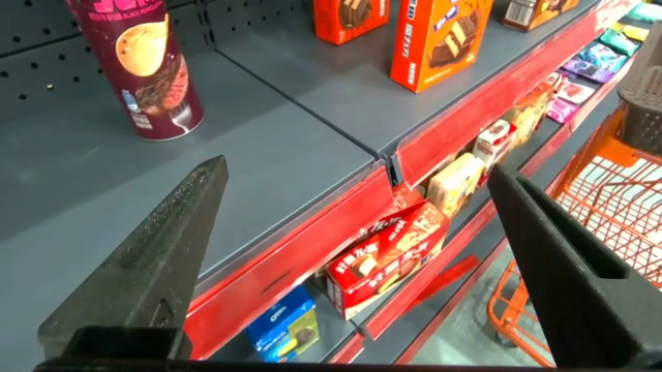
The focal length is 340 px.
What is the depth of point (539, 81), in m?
0.423
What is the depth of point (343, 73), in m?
0.381
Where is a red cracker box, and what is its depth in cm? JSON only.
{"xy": [345, 17], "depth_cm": 40.9}
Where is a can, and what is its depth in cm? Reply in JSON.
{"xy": [125, 25], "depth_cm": 23.5}
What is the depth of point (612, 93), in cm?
110.1
